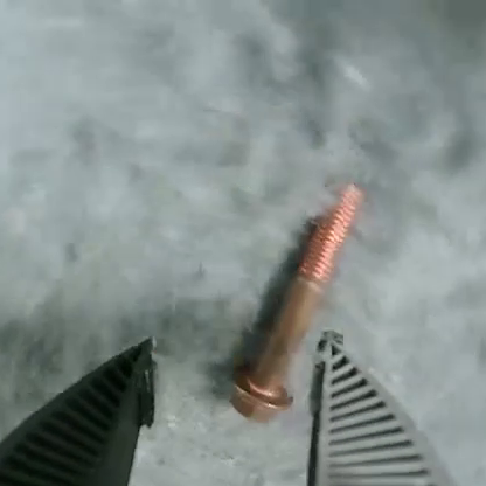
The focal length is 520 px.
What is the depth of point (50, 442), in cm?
9.7
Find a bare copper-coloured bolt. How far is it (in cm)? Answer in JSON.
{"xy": [262, 396], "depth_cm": 15.8}
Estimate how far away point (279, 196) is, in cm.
14.3
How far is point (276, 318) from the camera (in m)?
0.158
